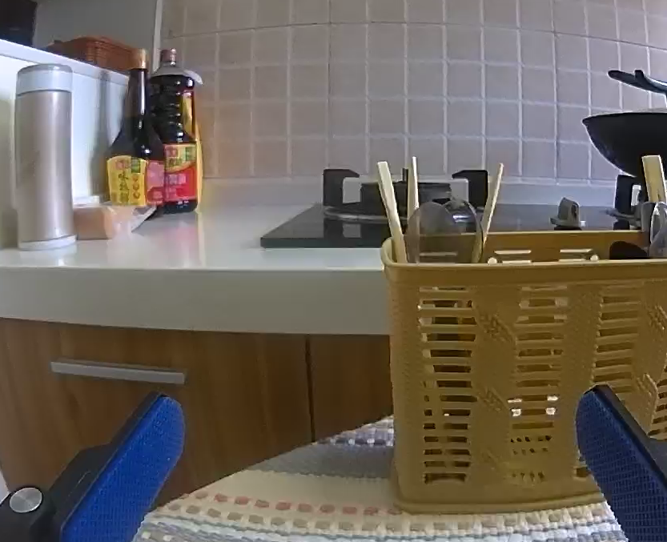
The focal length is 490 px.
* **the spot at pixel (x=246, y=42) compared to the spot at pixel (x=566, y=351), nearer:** The spot at pixel (x=566, y=351)
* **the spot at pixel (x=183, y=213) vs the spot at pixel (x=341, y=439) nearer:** The spot at pixel (x=341, y=439)
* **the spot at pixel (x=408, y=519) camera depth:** 0.25 metres
